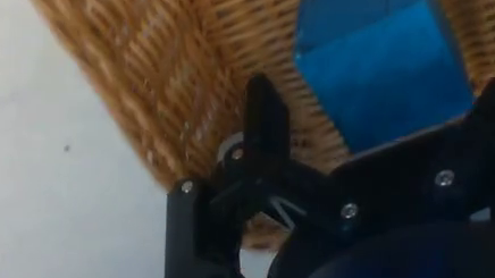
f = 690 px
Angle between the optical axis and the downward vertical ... 38 degrees
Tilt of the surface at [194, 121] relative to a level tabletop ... 68 degrees
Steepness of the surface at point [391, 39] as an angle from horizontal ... 4 degrees
